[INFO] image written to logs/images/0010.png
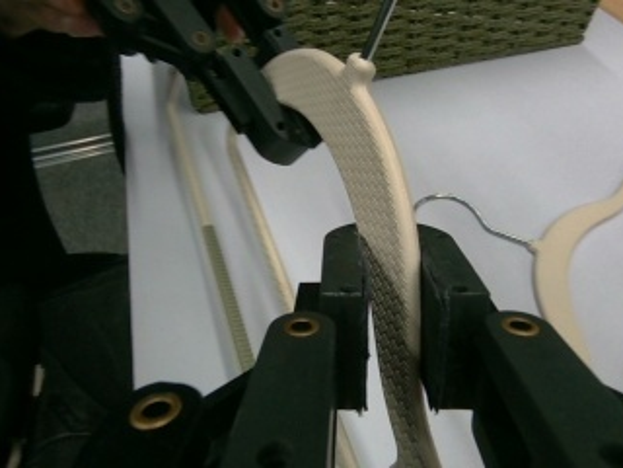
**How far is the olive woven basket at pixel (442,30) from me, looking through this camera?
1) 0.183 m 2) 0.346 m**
2)

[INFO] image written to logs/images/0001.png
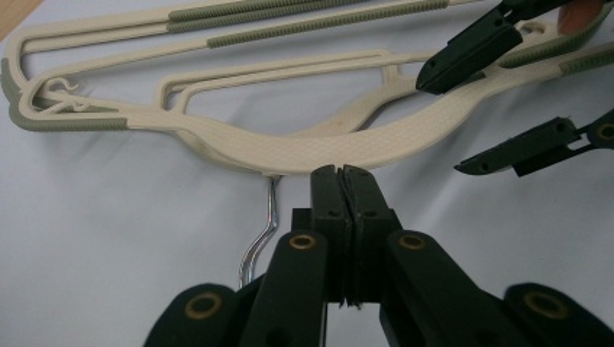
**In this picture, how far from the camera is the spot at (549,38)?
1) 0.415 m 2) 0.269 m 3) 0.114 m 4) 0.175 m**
4)

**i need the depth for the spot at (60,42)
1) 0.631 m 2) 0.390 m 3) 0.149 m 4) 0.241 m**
4)

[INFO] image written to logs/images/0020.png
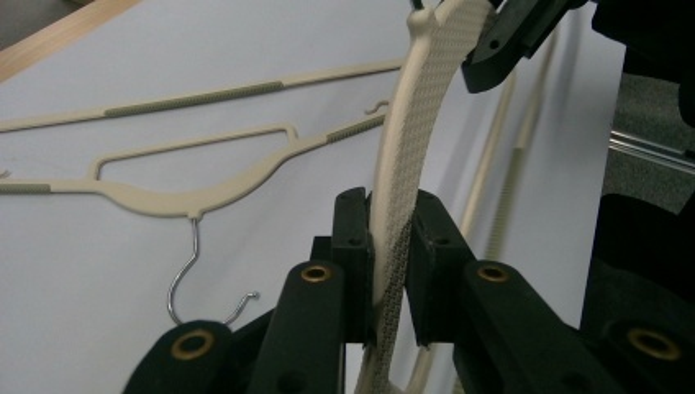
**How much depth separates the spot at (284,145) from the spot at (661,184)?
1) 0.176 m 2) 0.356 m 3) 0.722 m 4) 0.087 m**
3)

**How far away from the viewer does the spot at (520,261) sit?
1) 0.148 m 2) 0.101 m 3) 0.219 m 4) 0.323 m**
3)

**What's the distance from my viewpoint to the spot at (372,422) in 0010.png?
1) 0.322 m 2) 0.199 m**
2)

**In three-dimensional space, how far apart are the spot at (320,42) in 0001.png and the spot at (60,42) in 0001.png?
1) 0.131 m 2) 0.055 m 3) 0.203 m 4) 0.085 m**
3)

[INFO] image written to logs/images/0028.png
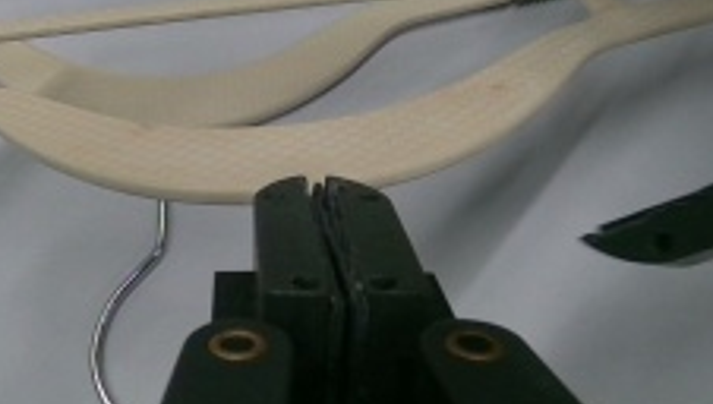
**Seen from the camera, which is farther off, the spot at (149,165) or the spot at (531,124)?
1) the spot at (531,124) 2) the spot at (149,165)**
1)

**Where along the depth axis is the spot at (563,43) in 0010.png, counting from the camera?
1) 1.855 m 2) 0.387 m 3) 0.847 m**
2)

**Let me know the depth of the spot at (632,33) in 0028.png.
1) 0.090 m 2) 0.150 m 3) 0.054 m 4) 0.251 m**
2)

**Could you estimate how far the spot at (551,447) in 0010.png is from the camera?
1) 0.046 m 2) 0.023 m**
1)

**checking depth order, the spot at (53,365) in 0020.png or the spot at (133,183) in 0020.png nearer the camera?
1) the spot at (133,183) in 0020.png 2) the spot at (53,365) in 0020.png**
2)

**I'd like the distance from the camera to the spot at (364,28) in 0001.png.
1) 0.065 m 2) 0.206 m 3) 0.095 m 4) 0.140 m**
2)

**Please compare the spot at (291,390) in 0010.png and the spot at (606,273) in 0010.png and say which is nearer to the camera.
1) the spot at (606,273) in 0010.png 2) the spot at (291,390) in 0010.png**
2)

